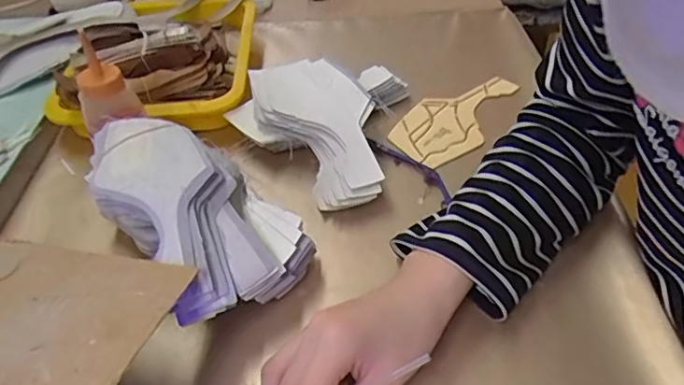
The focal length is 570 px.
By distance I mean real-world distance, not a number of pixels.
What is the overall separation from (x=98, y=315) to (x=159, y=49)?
31.0 centimetres

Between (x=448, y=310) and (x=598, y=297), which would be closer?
(x=448, y=310)

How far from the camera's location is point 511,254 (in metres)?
0.404

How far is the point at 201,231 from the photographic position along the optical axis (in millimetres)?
381

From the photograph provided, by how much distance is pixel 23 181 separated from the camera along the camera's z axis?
0.514 meters

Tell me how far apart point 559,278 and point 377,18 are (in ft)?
1.429

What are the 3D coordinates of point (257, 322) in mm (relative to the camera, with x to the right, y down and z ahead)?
(-61, 94, 412)

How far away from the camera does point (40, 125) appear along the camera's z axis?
0.553 meters

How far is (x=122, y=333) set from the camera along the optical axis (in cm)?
31.5

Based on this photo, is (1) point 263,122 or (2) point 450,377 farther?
(1) point 263,122

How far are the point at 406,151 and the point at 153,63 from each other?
0.259 m

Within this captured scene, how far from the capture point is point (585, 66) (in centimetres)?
39.1

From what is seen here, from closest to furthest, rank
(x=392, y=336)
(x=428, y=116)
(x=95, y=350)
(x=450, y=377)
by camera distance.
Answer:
(x=95, y=350)
(x=392, y=336)
(x=450, y=377)
(x=428, y=116)

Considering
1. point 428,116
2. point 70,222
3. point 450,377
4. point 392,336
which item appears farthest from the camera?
point 428,116

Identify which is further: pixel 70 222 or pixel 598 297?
pixel 70 222

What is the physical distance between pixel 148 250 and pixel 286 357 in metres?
0.155

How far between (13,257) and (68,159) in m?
0.189

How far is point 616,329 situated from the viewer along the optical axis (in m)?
0.391

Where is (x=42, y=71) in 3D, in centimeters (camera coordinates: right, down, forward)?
(-31.8, -12.9, 60.7)

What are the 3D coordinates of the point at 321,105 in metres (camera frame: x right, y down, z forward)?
(-0.018, -0.080, 0.520)

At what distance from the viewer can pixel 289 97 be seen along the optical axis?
0.527 meters

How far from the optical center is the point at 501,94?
1.957 feet

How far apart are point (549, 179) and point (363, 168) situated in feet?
0.479
